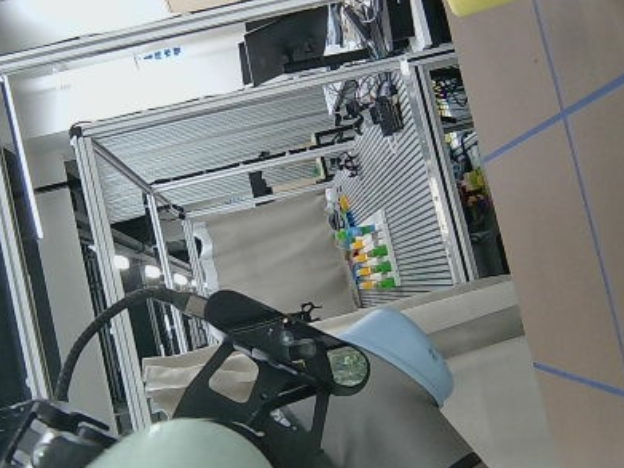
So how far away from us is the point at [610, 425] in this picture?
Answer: 1.14 meters.
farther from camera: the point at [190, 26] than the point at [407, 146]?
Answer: No.
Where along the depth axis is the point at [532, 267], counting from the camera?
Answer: 1.31 meters.
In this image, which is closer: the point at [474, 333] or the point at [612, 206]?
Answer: The point at [612, 206].
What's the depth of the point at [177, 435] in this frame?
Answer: 0.19 meters.
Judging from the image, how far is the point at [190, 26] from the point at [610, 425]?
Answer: 1.04 meters.
